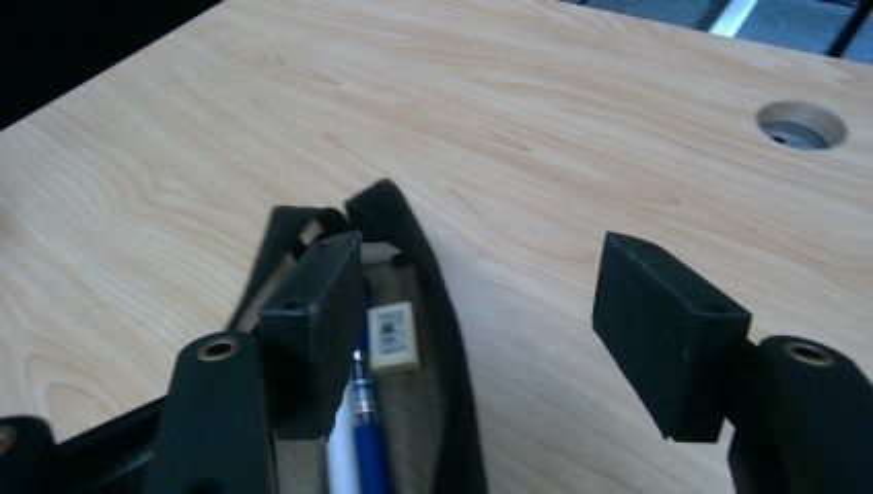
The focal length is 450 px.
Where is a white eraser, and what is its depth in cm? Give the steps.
Pixel: (394, 336)
Endpoints: (369, 340), (414, 335)
Size in the image = √((414 − 369)² + (340 − 335)²) = 45 px
Real size ≈ 2.2 cm
Depth = focal length × real size ÷ size in the image = 450 × 2.2 ÷ 45 = 22.0 cm
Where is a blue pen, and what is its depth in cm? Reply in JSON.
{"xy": [367, 412], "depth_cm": 20.2}
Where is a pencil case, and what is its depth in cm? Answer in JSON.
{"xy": [418, 256], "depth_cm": 17.6}
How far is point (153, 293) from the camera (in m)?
0.268
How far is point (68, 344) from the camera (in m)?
0.253
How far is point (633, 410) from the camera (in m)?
0.199
